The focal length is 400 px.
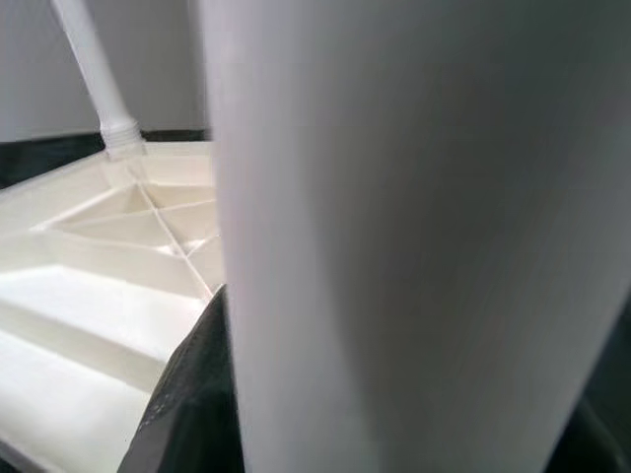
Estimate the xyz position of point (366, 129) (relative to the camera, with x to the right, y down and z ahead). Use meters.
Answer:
(0.006, -0.012, 0.045)

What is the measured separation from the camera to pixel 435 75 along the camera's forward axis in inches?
1.66

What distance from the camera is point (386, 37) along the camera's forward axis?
0.04m

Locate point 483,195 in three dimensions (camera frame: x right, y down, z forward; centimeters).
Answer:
(1.9, -0.4, 4.6)

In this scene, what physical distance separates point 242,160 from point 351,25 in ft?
0.06

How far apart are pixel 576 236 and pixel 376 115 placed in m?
0.03

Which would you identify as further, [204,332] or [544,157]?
[204,332]

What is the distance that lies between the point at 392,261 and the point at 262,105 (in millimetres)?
24

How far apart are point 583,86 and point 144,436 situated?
0.07 metres

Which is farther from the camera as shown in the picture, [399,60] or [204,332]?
[204,332]

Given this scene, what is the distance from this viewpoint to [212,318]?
0.07 m

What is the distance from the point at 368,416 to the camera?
0.196ft

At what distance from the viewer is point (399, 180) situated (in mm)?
46

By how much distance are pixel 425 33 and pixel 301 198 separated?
0.072 feet

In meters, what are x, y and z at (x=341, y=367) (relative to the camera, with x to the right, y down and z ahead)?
(0.004, 0.019, 0.056)

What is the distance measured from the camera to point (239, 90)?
43 millimetres

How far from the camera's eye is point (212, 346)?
6.6cm

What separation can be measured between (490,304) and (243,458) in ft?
0.15

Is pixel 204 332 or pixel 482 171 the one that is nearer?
pixel 482 171

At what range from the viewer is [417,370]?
55mm

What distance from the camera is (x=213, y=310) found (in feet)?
0.24
